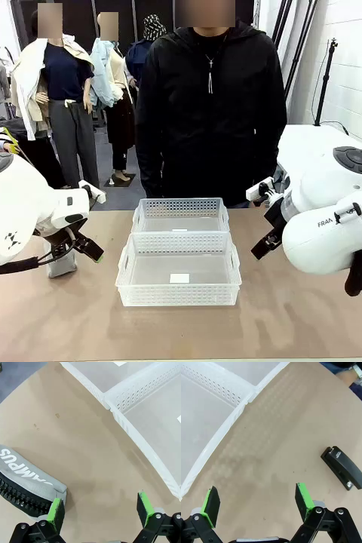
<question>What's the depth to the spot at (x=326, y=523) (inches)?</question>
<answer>3.6 inches.</answer>
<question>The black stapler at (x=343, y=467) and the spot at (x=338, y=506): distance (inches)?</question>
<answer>4.1 inches.</answer>
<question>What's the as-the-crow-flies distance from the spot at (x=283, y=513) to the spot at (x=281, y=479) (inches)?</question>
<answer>2.7 inches.</answer>
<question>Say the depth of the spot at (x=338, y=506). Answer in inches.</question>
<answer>11.2 inches.</answer>
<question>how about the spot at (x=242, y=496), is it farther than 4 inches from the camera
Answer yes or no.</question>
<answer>Yes.</answer>
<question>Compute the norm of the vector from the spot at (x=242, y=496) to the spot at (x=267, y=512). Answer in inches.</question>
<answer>2.2 inches.</answer>
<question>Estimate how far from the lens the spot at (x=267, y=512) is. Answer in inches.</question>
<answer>9.6 inches.</answer>
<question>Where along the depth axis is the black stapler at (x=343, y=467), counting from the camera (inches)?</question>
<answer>9.8 inches.</answer>
